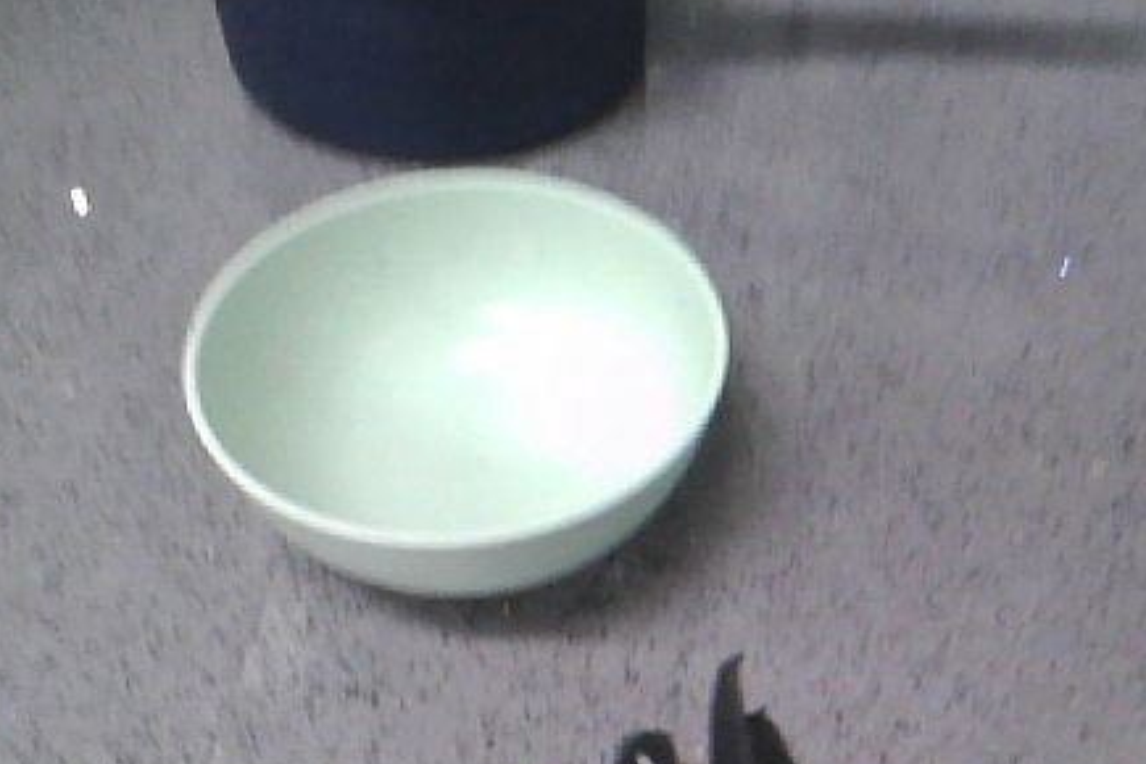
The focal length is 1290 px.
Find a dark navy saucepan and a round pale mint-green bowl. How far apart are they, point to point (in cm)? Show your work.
Dark navy saucepan: pixel (409, 14), depth ≈ 40.9 cm
Round pale mint-green bowl: pixel (457, 372), depth ≈ 39.0 cm
Offset across the image ≈ 11.5 cm
Depth offset = 40.9 − 39.0 = 1.9 cm
Total distance = √(offset across the image² + depth offset²) = √(11.5² + 1.9²) = 11.7 cm
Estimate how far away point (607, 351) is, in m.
0.38
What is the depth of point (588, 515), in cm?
29.4
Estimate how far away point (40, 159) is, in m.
0.46
